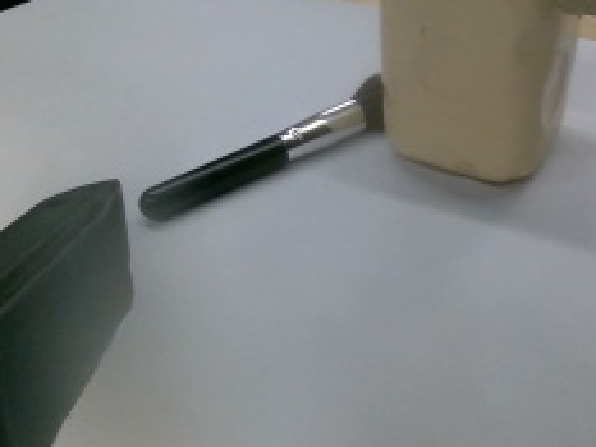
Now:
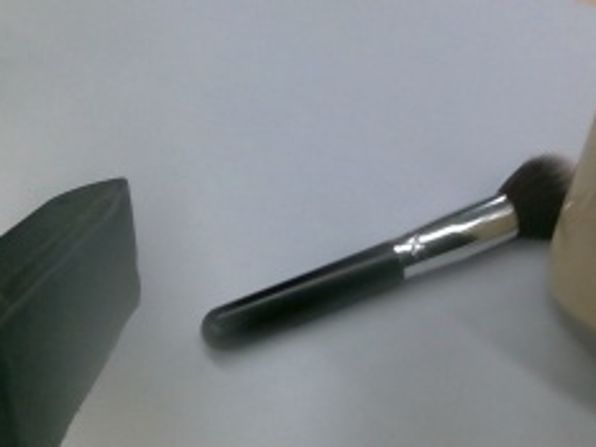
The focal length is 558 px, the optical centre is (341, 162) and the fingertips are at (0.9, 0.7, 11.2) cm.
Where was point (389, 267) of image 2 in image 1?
[277, 151]
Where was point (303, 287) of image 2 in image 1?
[213, 169]
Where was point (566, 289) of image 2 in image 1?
[402, 142]
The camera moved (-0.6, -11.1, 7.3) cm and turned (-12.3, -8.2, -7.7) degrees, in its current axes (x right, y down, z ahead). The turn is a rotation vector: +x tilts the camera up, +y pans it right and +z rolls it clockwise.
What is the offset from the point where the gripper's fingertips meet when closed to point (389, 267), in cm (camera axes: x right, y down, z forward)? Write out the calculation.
In image 1: (277, 151)
Lens distortion: small
Without the rotation = (277, 151) rotated by (12.3, 8.2, 7.7) degrees = (367, 26)
Disparity in y = 26 - 267 = -241 px
Pixels from centre = 26 - 162 = -136 px
Depth = (focal length * move down - pixels from centre * move ahead) / disparity = (558 * (-11.1) - (-136) * 7.3) / (-241) = (-6193.8 - (-992.8)) / (-241) = -5201 / (-241) = 21.6 cm
Right of the camera = (x - centre x) * depth / focal length = (389 - 341) * 21.6 / 558 = 1.9 cm
Down from the camera = (y - centre y) * depth / focal length = (267 - 162) * 21.6 / 558 = 4.1 cm
Offset = (right, down, depth) - fingertips = (1.9, 4.1, 21.6) - (0.9, 0.7, 11.2) = (1.0, 3.4, 10.4) cm
Would closing now pinch that exact spot? no
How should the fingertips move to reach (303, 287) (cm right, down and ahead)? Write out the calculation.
In image 1: (213, 169)
Lens distortion: small
Without the rotation = (213, 169) rotated by (12.3, 8.2, 7.7) degrees = (301, 37)
Disparity in y = 37 - 287 = -250 px
Pixels from centre = 37 - 162 = -125 px
Depth = (focal length * move down - pixels from centre * move ahead) / disparity = (558 * (-11.1) - (-125) * 7.3) / (-250) = (-6193.8 - (-912.5)) / (-250) = -5281.3 / (-250) = 21.1 cm
Right of the camera = (x - centre x) * depth / focal length = (303 - 341) * 21.1 / 558 = -1.4 cm
Down from the camera = (y - centre y) * depth / focal length = (287 - 162) * 21.1 / 558 = 4.7 cm
Offset = (right, down, depth) - fingertips = (-1.4, 4.7, 21.1) - (0.9, 0.7, 11.2) = (-2.3, 4.0, 9.9) cm
Would closing now pinch that exact spot? no
